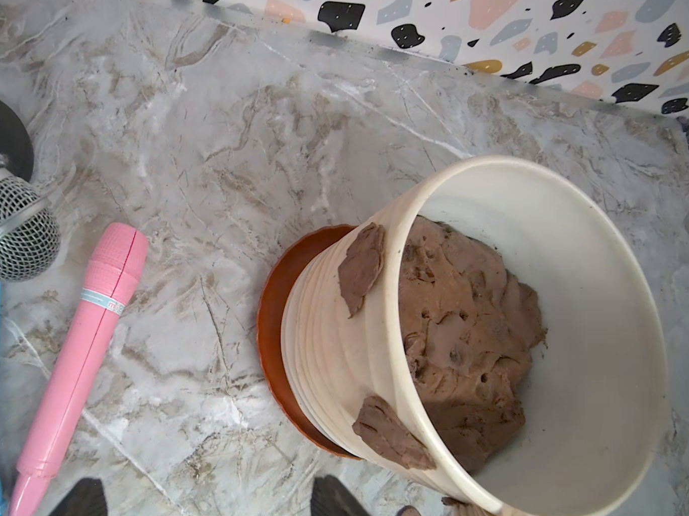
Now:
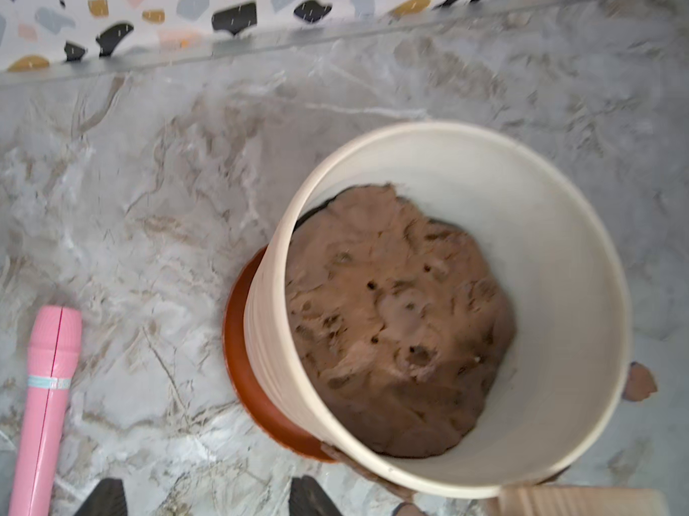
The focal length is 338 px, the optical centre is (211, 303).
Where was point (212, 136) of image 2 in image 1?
[300, 116]
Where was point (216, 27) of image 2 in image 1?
[320, 17]
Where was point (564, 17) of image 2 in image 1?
[599, 122]
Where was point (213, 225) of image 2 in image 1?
[286, 200]
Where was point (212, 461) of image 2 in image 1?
[243, 428]
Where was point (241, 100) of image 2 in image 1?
[332, 92]
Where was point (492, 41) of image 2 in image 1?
[544, 121]
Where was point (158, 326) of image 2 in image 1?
[215, 281]
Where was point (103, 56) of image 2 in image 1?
[207, 1]
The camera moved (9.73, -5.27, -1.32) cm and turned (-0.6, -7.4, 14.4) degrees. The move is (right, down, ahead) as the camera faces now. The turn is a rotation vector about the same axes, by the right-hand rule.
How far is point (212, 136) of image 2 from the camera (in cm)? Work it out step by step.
In image 1: (300, 116)
Lens distortion: small, but non-square pixels can throw off triangulation
Depth by eye ≈ 39.0 cm
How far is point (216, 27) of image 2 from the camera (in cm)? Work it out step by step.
In image 1: (320, 17)
Lens distortion: small, but non-square pixels can throw off triangulation
Depth by eye ≈ 40.9 cm
